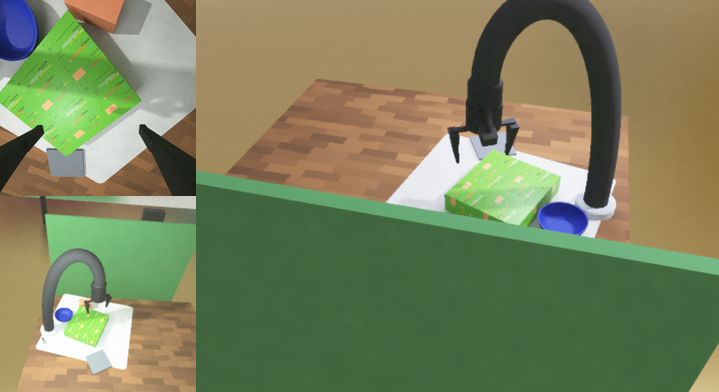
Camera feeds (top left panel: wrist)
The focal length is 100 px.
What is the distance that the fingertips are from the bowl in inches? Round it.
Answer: About 9 in from the bowl.
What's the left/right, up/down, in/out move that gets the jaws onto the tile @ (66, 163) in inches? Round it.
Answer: The fingertips need to go 3 in left, 8 in down and 5 in forward.
